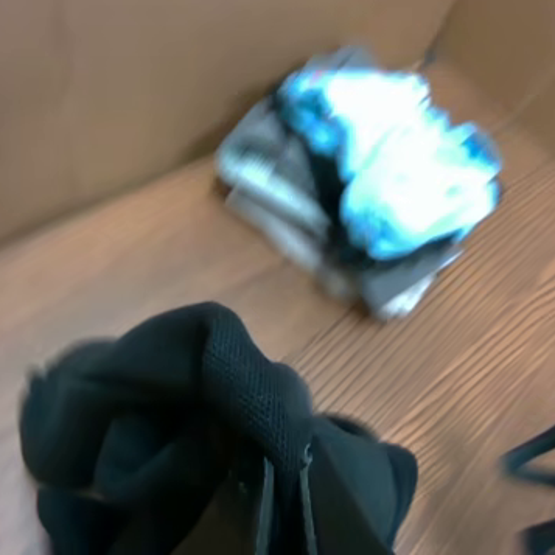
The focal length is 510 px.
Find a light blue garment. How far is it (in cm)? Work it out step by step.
Pixel: (420, 165)
Opposite edges: (355, 71), (446, 237)
Apparent span = √((446 − 355)² + (237 − 71)²) = 189 px
Real span ≈ 20.2 cm
Distance = focal length × real span ÷ apparent span = 510 × 20.2 ÷ 189 = 54.5 cm
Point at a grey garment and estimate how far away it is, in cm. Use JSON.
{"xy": [261, 159], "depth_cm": 53.1}
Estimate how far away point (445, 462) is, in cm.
50.4
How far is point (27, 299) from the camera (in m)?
0.476
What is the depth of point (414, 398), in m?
0.532
